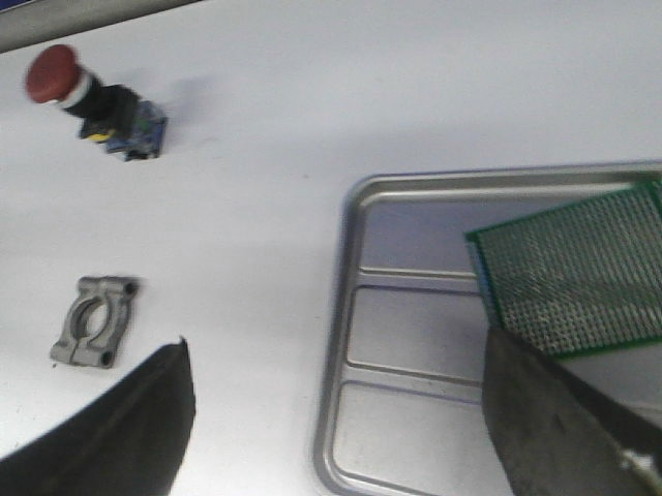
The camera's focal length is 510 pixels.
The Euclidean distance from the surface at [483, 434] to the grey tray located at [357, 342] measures 0.065 m.
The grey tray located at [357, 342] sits 0.234 m from the camera.
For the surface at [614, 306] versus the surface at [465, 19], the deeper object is the surface at [465, 19].
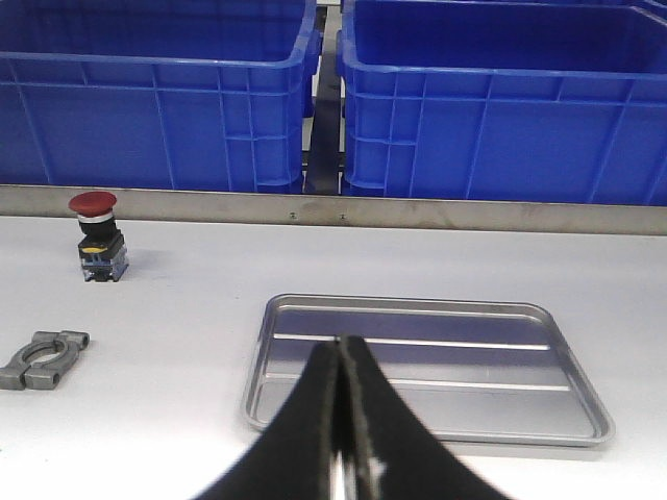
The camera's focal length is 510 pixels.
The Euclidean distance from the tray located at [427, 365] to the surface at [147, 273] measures 0.274 m.
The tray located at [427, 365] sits 0.379 m from the camera.
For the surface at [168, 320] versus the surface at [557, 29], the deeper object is the surface at [557, 29].
